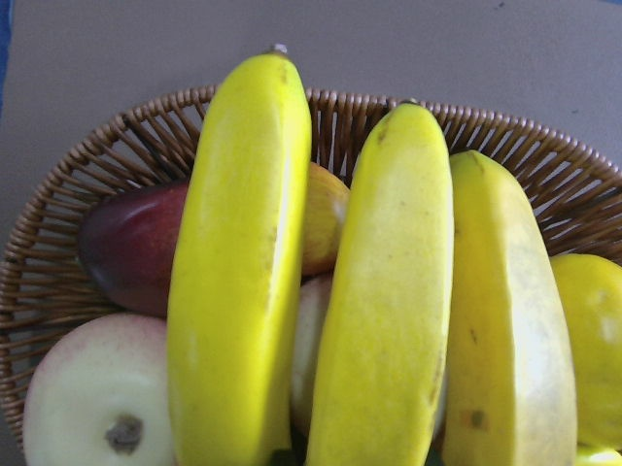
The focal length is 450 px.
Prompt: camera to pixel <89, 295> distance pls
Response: 22.4 cm.

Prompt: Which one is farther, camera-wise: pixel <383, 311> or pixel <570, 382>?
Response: Pixel <570, 382>.

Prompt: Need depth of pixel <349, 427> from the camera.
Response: 12.6 cm.

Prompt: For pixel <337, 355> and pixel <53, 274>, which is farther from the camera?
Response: Pixel <53, 274>.

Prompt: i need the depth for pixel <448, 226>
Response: 13.5 cm.

